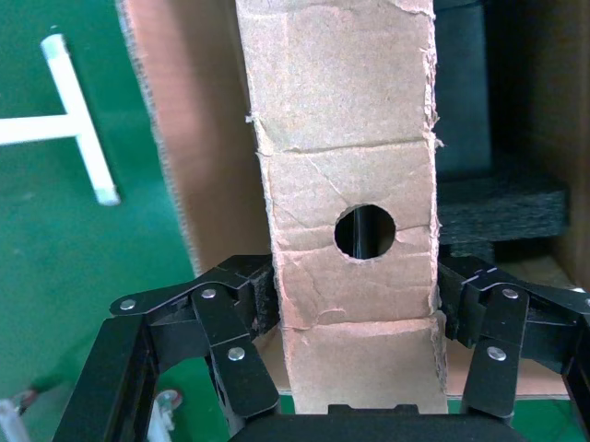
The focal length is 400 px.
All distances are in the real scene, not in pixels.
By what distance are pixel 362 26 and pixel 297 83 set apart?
25mm

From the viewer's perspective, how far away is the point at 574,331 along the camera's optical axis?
0.10m

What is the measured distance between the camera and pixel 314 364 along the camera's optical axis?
13.4cm

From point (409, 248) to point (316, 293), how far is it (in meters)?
0.03

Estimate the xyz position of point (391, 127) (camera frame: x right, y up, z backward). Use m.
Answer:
(0.029, 0.028, -0.118)

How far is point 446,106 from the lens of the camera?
16.72 inches

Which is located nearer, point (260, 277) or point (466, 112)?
point (260, 277)

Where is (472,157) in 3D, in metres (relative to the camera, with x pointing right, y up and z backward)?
(0.197, 0.070, -0.434)

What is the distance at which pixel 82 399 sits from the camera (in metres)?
0.08

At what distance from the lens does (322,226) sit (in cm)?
12.7

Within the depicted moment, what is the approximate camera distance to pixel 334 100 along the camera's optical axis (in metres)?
0.12

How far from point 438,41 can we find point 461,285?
36.3 centimetres

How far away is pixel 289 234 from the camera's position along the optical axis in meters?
0.13

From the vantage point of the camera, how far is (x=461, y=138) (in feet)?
1.42

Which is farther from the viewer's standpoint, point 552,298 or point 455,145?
point 455,145

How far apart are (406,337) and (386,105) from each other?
7.4 cm

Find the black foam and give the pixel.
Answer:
(500, 203)
